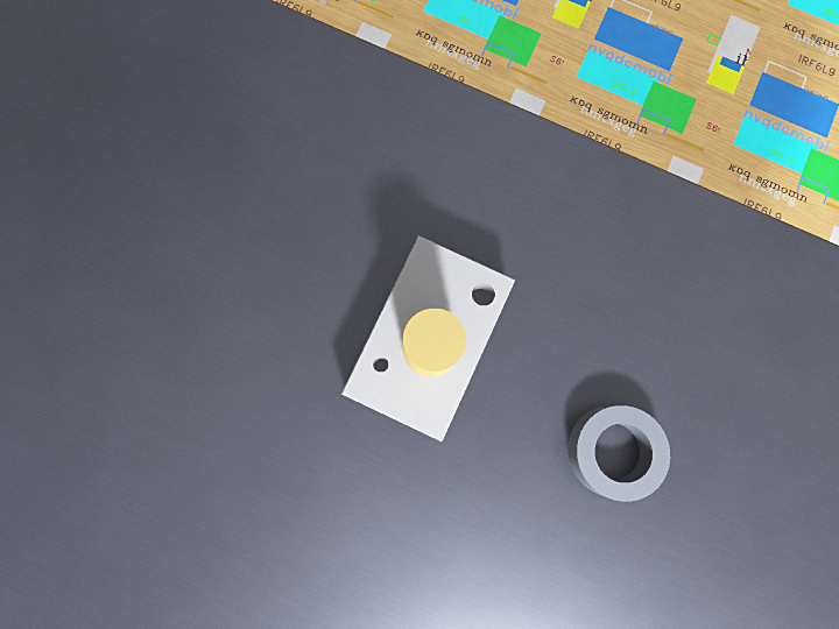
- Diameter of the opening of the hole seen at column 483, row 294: 1.3 cm
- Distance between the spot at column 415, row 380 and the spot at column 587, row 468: 10.6 cm
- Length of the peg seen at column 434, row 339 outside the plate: 4.8 cm
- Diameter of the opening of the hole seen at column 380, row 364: 0.8 cm
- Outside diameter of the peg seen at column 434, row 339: 3.0 cm
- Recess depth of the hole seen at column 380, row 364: 1.0 cm
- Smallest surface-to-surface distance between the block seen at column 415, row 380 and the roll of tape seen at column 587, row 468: 6.8 cm
